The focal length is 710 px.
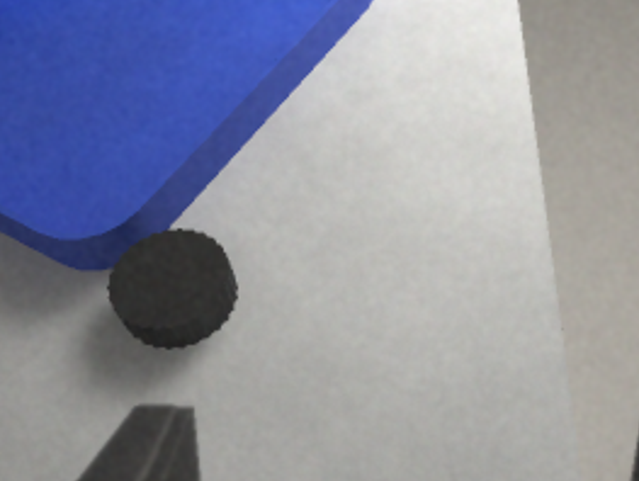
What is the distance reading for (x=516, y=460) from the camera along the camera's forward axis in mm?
279

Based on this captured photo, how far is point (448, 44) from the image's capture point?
444 mm

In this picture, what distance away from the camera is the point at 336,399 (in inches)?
12.06

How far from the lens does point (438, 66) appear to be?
0.432m

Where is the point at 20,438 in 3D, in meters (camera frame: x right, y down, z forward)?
(-0.130, 0.087, 0.314)

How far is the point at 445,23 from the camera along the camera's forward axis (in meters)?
0.457

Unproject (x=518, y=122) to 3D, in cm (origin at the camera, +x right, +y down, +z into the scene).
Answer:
(11.2, -6.5, 39.6)

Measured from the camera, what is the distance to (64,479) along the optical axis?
300 mm

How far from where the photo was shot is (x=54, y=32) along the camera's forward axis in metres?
0.490

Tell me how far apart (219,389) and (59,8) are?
319mm

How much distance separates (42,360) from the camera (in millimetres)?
338
